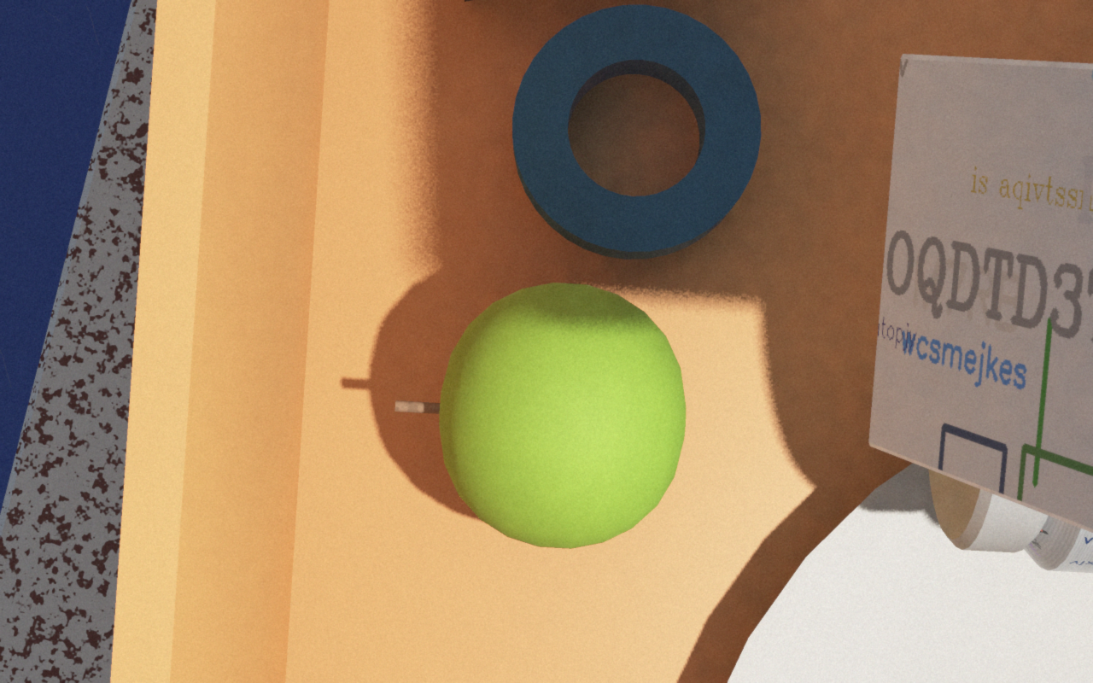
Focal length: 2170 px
Say the depth of pixel x=873, y=520. (in mm) Leave out the unit. -> 496
How far is pixel x=1049, y=520 away from pixel x=1022, y=370? (in mm) Leave out the unit. -> 130
distance from pixel x=873, y=520 to pixel x=129, y=656? (in mm) Leave out the unit. -> 205
distance from camera to pixel x=1049, y=520? (in mm) Leave out the unit. -> 433
If you stretched a string from pixel x=1053, y=475 straight to pixel x=1021, y=230, how long would it be? (in mm) Leave out the unit. -> 36
What's the distance to pixel x=1021, y=230 from the camera position? (in mm) Leave out the unit. -> 312
